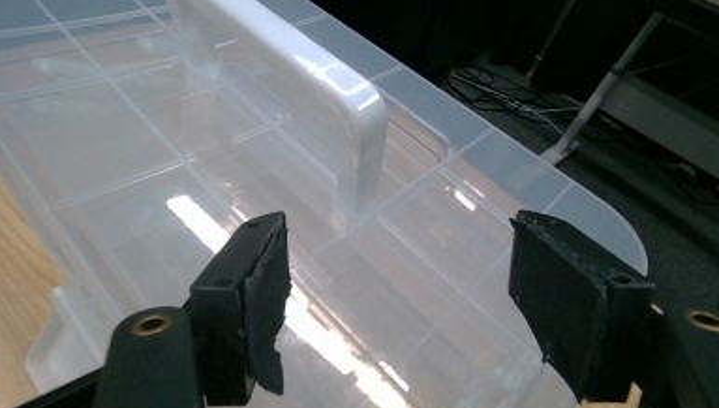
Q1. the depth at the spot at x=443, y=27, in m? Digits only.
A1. 1.565

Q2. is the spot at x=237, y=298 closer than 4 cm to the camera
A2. No.

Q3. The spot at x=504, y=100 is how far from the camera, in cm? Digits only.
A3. 182.4

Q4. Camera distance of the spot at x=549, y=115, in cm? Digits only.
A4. 180.0

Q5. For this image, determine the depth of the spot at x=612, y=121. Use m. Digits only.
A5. 1.773

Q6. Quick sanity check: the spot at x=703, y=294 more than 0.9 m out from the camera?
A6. Yes.

